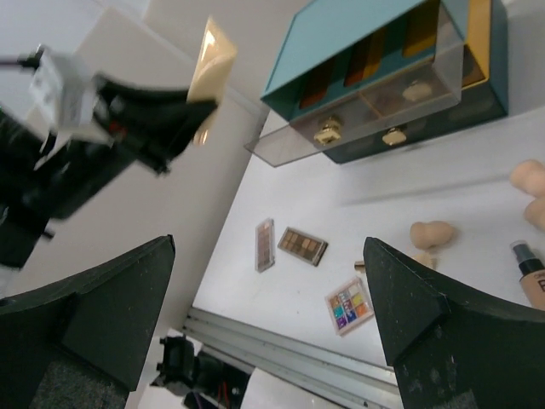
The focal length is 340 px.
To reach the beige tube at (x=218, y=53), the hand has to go left.
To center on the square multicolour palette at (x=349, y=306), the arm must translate right.
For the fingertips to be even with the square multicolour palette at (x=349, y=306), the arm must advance 5.4 inches.
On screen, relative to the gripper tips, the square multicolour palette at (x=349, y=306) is lower.
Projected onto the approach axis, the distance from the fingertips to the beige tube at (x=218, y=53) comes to 9.7 inches.
